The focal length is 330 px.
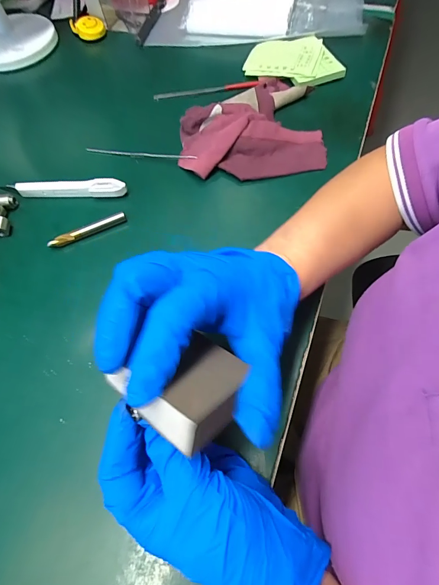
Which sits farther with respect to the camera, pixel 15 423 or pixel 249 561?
pixel 15 423

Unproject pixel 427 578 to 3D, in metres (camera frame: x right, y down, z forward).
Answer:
(0.093, 0.128, 0.146)

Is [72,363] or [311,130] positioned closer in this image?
[72,363]

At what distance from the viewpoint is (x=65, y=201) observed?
373 mm

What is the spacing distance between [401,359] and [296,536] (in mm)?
124

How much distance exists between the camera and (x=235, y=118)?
0.374 metres

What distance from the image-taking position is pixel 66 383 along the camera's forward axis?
27.8cm

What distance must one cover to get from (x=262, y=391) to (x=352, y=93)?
1.439ft

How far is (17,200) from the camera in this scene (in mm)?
374

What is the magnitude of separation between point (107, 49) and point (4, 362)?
517mm

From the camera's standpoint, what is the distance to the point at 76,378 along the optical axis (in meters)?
0.279

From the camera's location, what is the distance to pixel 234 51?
501 millimetres

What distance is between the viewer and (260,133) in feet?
1.228

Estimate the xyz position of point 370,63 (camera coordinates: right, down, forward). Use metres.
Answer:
(0.207, -0.314, 0.452)

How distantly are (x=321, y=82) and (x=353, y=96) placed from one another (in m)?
0.046

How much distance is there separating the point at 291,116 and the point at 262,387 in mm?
371

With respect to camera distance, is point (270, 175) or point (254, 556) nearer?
point (254, 556)

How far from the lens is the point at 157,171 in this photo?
1.269 feet

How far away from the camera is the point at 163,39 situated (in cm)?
51.0

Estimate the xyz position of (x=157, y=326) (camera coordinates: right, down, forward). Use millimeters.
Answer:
(-28, 15, 150)

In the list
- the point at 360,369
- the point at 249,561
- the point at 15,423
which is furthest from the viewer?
the point at 15,423

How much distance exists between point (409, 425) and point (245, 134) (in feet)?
1.059

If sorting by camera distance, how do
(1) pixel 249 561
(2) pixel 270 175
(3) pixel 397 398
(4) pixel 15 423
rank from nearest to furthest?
(1) pixel 249 561 → (3) pixel 397 398 → (4) pixel 15 423 → (2) pixel 270 175
